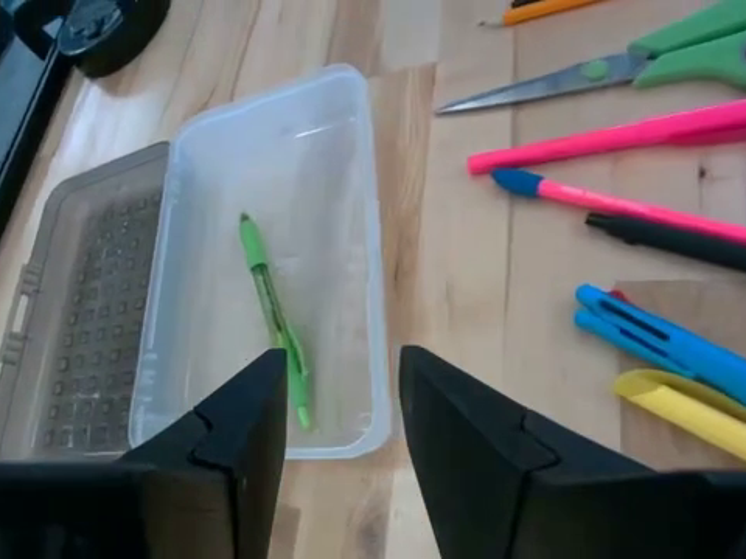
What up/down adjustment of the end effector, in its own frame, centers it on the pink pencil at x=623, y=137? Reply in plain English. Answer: In the gripper frame, the vertical correction needed to align with the pink pencil at x=623, y=137 is 4.1 cm up.
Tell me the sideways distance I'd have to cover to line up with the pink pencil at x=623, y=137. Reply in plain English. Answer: Compared with the fingertips, the pink pencil at x=623, y=137 sits off to the side by 13.6 cm to the right.
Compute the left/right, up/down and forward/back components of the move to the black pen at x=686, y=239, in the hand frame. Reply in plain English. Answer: The move that takes the tool tip to the black pen at x=686, y=239, in its own frame, is 14.4 cm to the right, 0.4 cm up and 9.8 cm forward.
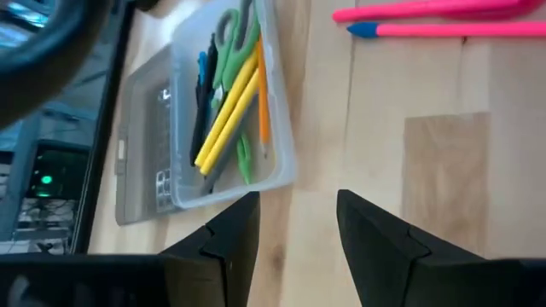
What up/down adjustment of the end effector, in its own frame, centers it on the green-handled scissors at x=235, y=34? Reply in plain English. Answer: In the gripper frame, the vertical correction needed to align with the green-handled scissors at x=235, y=34 is 7.6 cm up.
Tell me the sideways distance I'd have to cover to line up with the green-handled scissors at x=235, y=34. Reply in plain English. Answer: Compared with the fingertips, the green-handled scissors at x=235, y=34 sits off to the side by 5.1 cm to the left.
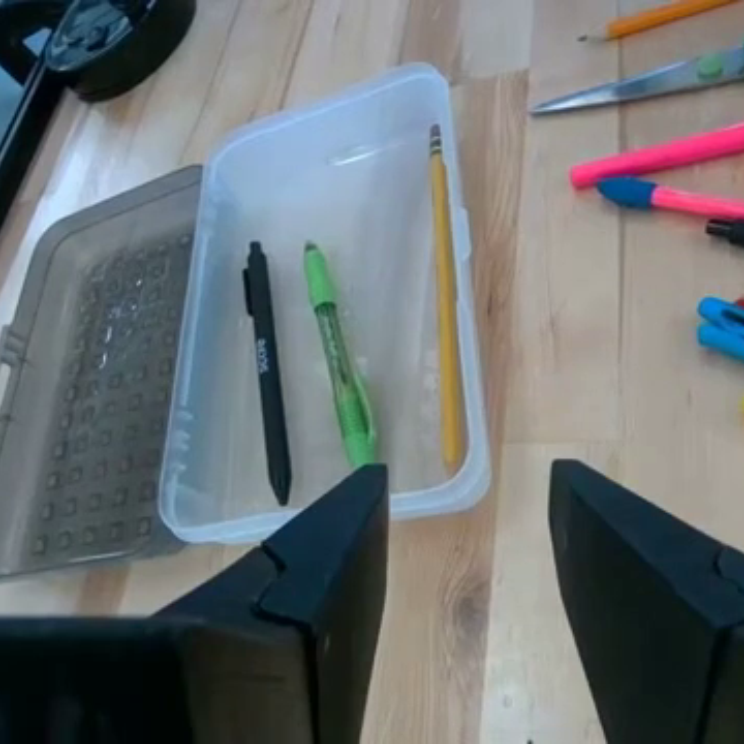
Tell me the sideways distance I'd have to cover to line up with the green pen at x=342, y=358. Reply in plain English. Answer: Compared with the fingertips, the green pen at x=342, y=358 sits off to the side by 4.2 cm to the left.
